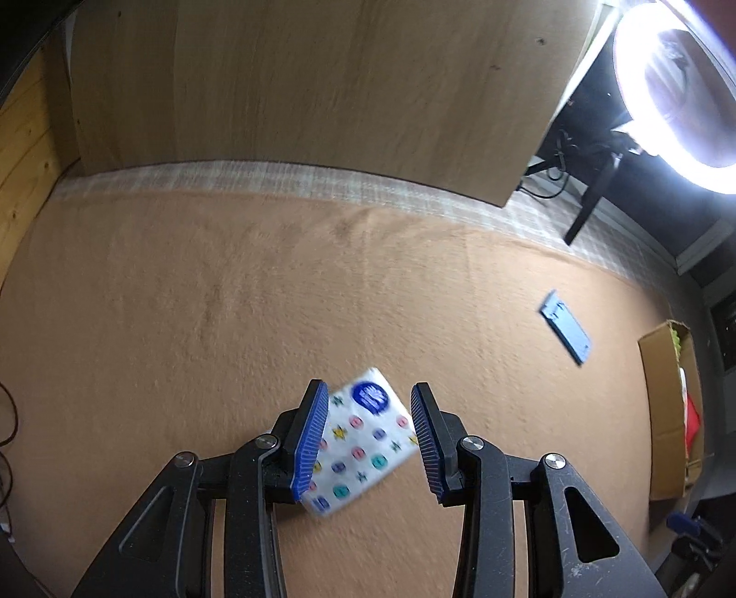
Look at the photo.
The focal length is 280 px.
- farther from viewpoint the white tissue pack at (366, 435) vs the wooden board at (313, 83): The wooden board
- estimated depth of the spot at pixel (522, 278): 25.1 cm
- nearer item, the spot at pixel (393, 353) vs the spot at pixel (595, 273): The spot at pixel (393, 353)
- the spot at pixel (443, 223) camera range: 25.6 cm
